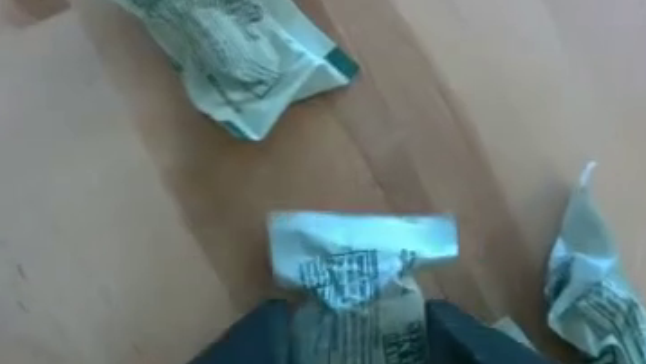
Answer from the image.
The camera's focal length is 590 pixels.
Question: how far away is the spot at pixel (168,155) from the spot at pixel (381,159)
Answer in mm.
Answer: Best guess: 40 millimetres.

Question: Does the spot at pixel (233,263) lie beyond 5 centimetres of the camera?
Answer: yes

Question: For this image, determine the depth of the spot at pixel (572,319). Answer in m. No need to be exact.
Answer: Looks like 0.11 metres.

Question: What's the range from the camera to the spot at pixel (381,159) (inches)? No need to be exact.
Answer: About 5 inches.

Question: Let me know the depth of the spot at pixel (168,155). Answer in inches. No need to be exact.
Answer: Its depth is about 4 inches.

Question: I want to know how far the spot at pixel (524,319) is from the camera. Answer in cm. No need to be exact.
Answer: It's roughly 12 centimetres from the lens.

